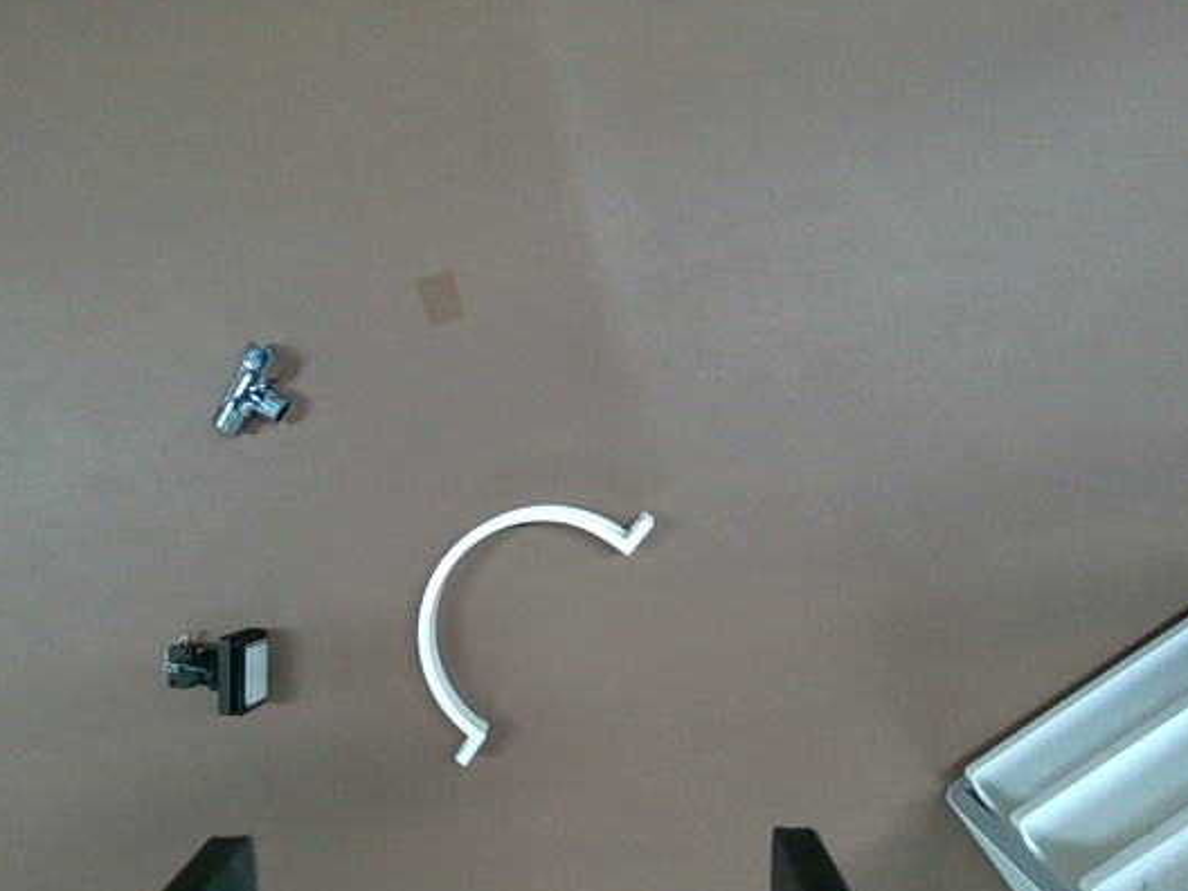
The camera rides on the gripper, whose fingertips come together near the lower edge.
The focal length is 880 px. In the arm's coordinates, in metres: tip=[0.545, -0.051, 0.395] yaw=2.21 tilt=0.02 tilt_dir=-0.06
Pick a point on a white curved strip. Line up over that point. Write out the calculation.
White curved strip: at (559, 516)
Where the gripper would land: (568, 551)
Error right in the picture ~ -0.006 m
Error up in the picture ~ 0.023 m
Picture right, in the arm's axes = (cos(yaw), sin(yaw)) = (cos(2.21), sin(2.21)) = (-0.597, 0.803)
Picture up, in the arm's axes = (-sin(yaw), cos(yaw)) = (-0.803, -0.597)
Move = error right * picture right + error up * picture up = -0.006 * (-0.597, 0.803) + 0.023 * (-0.803, -0.597) = (-0.015, -0.019) m
New position = tip + move = (0.545, -0.051) + (-0.015, -0.019) = (0.530, -0.070) m
Distance to move = sqrt((-0.015)**2 + (-0.019)**2) = 0.024 m
Already lined up (within 0.02 m)? 0.024 >= 0.02, so no
